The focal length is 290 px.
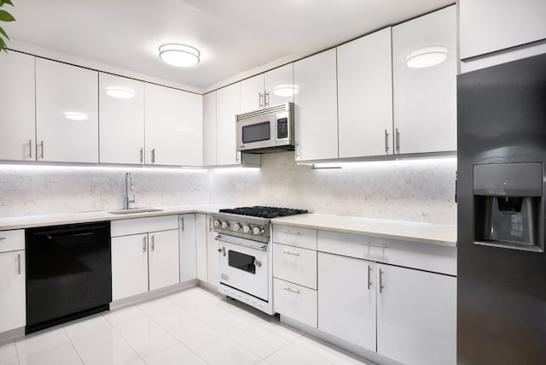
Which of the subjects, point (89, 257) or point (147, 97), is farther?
point (147, 97)

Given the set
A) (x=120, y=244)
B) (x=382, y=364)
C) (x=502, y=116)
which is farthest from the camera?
(x=120, y=244)

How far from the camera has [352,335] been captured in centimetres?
201

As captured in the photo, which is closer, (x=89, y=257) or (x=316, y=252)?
(x=316, y=252)

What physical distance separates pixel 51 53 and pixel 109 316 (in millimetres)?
2511

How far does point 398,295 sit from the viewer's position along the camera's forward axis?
1.79 meters

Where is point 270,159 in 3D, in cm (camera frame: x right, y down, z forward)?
(-4, -27, 339)

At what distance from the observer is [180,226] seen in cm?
330

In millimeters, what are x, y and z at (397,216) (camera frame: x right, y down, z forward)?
(1029, 281, 2369)

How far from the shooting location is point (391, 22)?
207 centimetres

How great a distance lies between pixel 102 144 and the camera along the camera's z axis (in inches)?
119

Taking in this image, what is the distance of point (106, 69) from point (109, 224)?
1612 mm

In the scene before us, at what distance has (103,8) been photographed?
6.57 feet

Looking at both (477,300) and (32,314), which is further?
(32,314)

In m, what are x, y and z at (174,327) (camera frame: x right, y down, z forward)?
(-0.84, 1.24, 2.46)

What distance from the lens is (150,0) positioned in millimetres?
1917

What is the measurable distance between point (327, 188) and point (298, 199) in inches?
15.3

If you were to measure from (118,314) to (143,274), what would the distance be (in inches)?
16.4

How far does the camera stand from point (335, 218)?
2551 mm

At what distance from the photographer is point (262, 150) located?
3.18 m

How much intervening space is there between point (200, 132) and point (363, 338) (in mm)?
3007

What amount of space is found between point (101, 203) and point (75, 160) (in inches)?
24.0

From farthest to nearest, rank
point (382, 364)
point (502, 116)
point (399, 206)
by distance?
point (399, 206)
point (382, 364)
point (502, 116)
